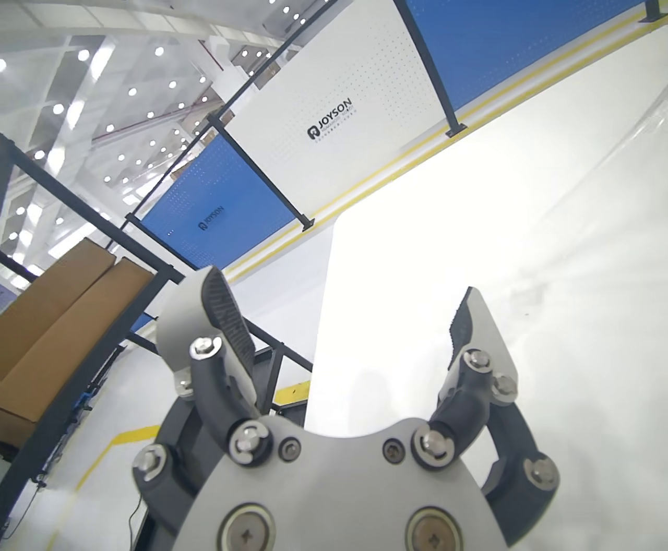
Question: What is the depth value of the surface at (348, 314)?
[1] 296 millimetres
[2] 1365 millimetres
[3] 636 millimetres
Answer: 1

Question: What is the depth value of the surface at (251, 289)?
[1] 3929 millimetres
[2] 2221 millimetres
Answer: 2

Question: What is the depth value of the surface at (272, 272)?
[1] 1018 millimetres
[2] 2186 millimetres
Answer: 2

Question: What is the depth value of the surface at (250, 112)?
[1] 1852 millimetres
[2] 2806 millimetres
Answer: 1

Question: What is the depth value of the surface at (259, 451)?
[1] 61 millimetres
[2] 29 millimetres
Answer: 1

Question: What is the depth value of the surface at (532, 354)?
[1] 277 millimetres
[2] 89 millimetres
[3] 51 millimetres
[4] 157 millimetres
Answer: 4

